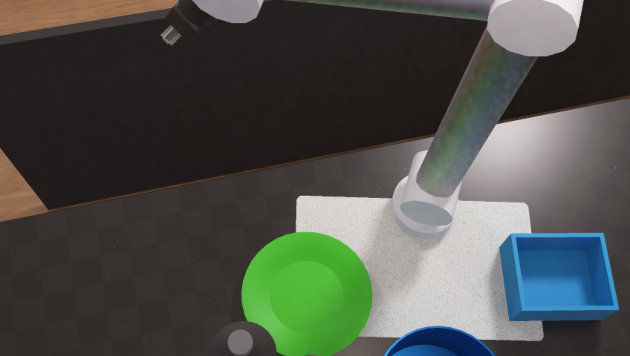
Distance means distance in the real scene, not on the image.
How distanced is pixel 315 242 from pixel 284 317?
0.454 ft

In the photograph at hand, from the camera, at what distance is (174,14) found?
3.030ft

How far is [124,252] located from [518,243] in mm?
675

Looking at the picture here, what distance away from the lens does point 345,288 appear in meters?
1.21

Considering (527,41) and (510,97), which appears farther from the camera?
(510,97)

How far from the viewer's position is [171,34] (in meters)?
0.95

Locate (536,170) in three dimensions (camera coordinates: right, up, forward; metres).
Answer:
(0.412, 0.013, 1.328)

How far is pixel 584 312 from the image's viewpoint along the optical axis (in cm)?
116.3

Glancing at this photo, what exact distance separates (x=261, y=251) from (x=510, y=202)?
1.510 feet

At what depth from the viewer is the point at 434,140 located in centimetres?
104.8

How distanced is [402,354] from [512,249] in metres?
0.25

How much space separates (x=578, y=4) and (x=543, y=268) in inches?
25.62

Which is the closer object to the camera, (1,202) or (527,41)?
(527,41)

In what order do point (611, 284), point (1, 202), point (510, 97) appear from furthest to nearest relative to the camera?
point (1, 202) → point (611, 284) → point (510, 97)

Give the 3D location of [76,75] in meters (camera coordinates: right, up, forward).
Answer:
(-0.468, 0.202, 1.402)

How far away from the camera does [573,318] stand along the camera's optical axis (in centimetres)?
120.0

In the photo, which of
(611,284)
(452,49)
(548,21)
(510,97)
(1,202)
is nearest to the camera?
(548,21)

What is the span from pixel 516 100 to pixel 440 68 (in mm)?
369

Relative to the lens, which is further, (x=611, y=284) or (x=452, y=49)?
(x=452, y=49)

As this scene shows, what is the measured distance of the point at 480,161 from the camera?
1331 millimetres

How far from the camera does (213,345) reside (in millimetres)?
929

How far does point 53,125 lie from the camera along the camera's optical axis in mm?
1544

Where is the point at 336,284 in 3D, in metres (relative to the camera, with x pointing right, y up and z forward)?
(0.037, -0.181, 1.215)
